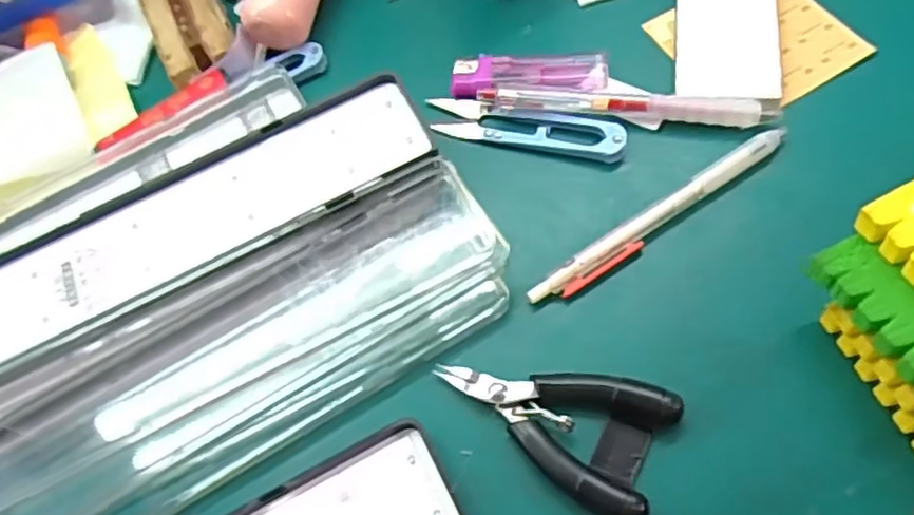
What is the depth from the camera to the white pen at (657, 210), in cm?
32.7
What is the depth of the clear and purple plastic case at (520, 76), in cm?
37.2
